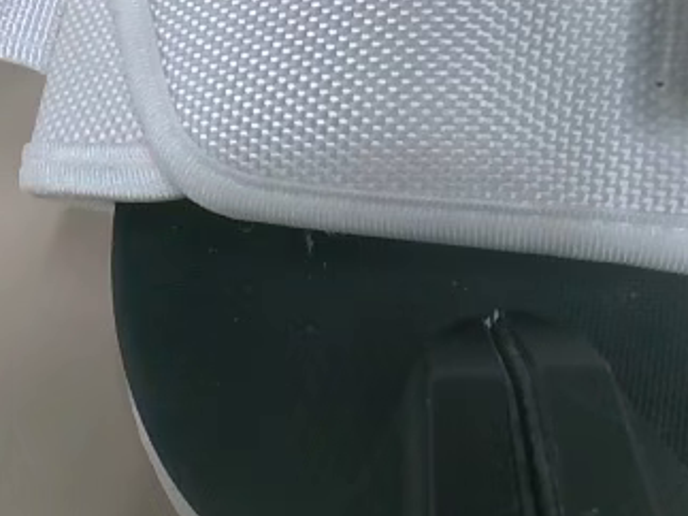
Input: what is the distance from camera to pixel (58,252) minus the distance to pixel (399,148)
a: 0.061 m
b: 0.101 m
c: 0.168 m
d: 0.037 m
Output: a
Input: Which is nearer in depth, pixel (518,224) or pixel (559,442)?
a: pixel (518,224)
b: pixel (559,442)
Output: b
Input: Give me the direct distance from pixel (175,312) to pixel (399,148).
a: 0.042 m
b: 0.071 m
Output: a
